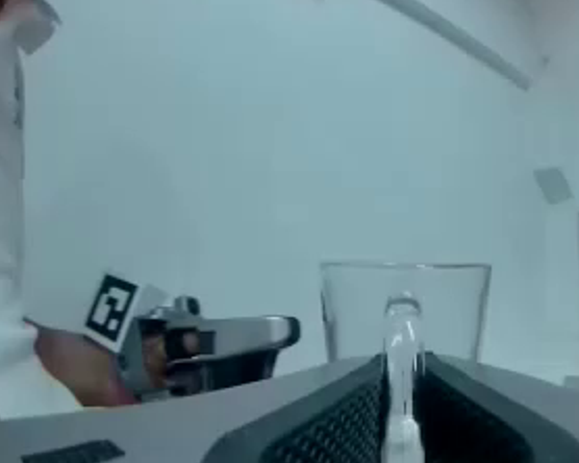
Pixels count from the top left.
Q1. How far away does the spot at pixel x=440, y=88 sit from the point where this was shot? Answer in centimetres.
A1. 100 centimetres

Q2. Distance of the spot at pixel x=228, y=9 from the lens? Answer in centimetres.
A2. 76 centimetres

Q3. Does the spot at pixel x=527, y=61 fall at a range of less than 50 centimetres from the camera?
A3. no

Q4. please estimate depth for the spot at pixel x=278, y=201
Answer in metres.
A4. 0.80 metres

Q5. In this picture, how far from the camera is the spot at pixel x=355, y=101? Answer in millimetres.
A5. 878 millimetres

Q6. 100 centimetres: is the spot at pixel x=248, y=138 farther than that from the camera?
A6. no

